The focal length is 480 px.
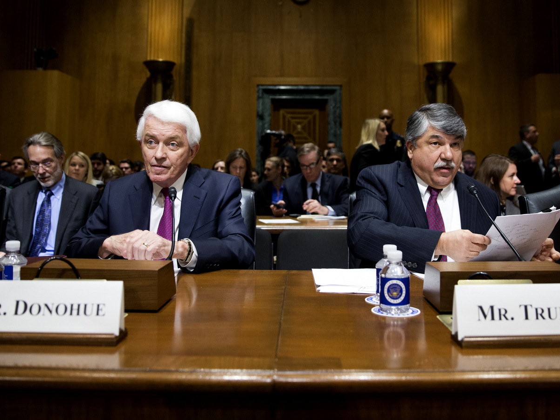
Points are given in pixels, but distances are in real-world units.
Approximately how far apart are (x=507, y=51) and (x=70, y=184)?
691 cm

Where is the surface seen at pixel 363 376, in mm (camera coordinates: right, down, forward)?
(121, 240, 682)

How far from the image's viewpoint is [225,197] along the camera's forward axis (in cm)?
183

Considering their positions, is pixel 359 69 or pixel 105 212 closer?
pixel 105 212

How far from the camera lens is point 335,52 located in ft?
23.9

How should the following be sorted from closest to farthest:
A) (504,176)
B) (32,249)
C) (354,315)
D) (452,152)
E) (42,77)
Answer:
(354,315) → (452,152) → (32,249) → (504,176) → (42,77)

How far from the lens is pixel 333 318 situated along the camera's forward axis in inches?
38.9

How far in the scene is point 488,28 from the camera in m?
7.22

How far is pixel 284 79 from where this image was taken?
24.1ft

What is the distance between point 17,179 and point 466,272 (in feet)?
17.5

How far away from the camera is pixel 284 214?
413cm

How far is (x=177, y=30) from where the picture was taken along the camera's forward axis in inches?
280

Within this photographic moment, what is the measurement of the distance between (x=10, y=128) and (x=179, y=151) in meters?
6.10

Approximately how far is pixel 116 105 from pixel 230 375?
738 centimetres

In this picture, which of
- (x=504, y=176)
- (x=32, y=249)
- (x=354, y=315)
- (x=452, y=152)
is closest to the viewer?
(x=354, y=315)

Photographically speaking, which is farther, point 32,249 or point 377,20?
point 377,20

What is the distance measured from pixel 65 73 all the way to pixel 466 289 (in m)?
7.60

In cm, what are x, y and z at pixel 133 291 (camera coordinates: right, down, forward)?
(-32, 18, 106)

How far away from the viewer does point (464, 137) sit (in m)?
1.80

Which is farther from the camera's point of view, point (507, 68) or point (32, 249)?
point (507, 68)

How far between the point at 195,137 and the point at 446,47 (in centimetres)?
615

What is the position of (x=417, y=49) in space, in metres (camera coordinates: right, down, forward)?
(2.12, -2.47, 7.26)

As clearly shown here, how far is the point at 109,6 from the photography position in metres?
7.40
